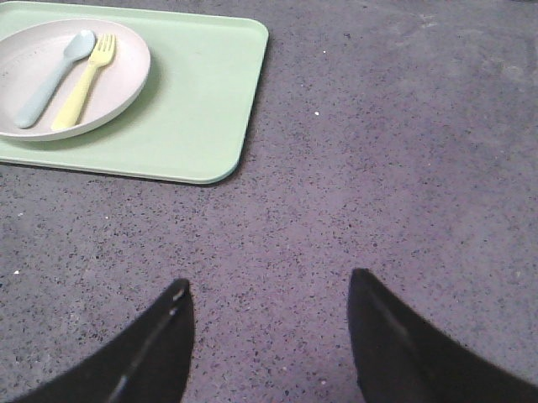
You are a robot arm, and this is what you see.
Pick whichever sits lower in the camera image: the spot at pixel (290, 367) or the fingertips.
In the camera image, the spot at pixel (290, 367) appears lower than the fingertips.

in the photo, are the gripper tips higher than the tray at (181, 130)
No.

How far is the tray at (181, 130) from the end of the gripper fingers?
Around 0.342 metres to the tray at (181, 130).

